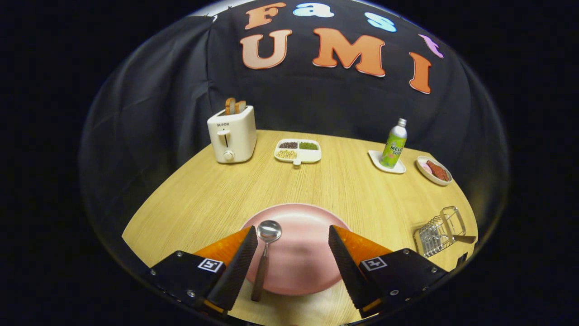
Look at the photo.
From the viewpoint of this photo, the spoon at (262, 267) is 18.7 cm away.
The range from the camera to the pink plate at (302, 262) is 20.0 cm.
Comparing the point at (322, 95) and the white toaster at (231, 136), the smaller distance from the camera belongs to the white toaster at (231, 136).
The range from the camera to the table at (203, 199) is 31.7 cm.
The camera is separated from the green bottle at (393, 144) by 40.2 cm.
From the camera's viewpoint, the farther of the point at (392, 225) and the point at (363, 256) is the point at (392, 225).
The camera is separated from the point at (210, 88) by 67.5 cm.
